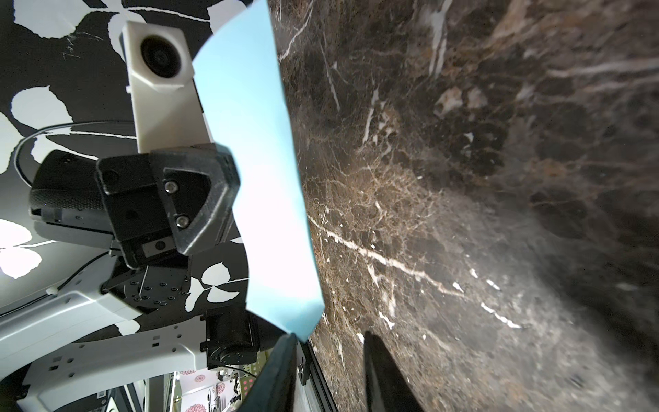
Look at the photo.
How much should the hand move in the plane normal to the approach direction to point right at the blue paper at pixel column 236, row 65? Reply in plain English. The sideways and vertical offset from the gripper's axis to the blue paper at pixel column 236, row 65 is 0.033 metres to the left and 0.095 metres up.
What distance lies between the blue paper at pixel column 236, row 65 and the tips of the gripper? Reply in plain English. The Euclidean distance from the gripper fingertips to the blue paper is 0.106 metres.
